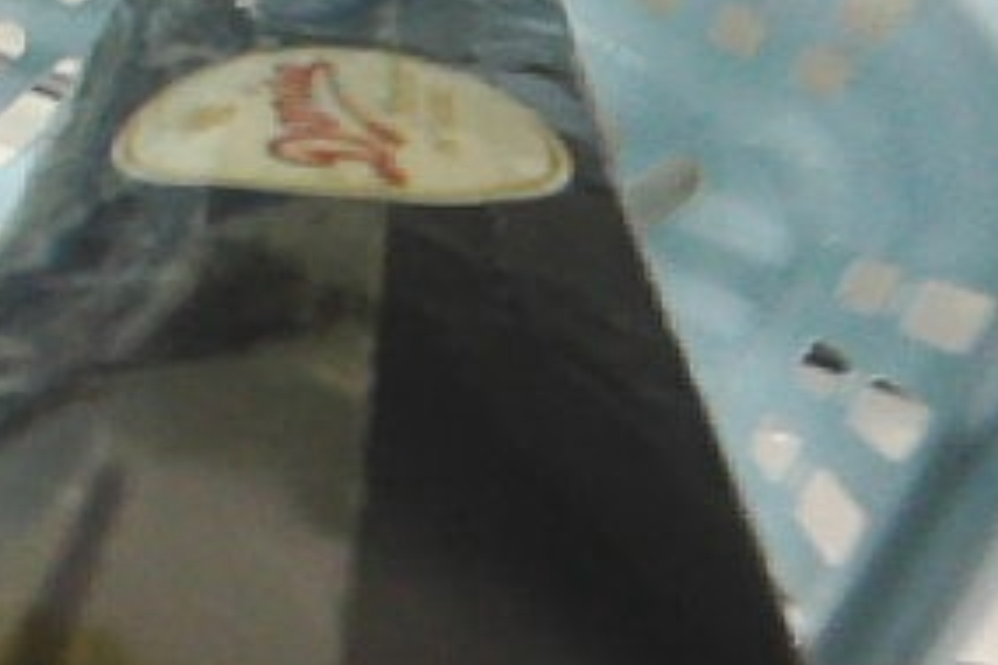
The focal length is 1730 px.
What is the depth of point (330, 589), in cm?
7.8
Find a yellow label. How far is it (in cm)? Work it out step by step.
Position in the image: (292, 120)
Edge pixels: (141, 106), (553, 138)
Apparent size = sqrt((553 - 141)^2 + (138 - 106)^2) = 413 px
Physical size ≈ 3.1 cm
Distance = focal length * physical size / apparent size = 1730 * 3.1 / 413 = 13.0 cm
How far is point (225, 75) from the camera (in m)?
0.136
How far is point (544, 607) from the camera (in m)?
0.079
